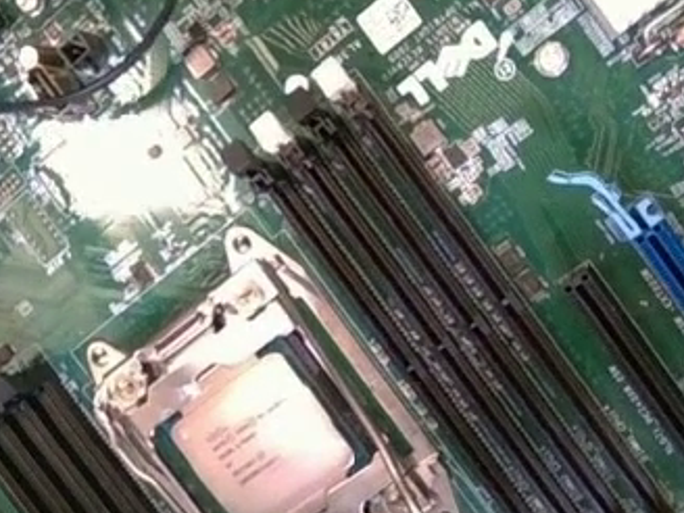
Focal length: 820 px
Can you tell how far the CPU socket at (x=270, y=438) is from the camera? Roughly is fine. Spell it out.
Twenty-two centimetres
What's the distance to the surface at (x=541, y=46) from the camera position? Roughly is fine. Spell it out.
Twenty centimetres
Guess how far the surface at (x=666, y=295) is from the lens. Roughly is fine. Spell it out.
Twenty centimetres
How far does the surface at (x=666, y=295) sit from the CPU socket at (x=270, y=438)? Roughly is fine. Spell it out.
Eleven centimetres
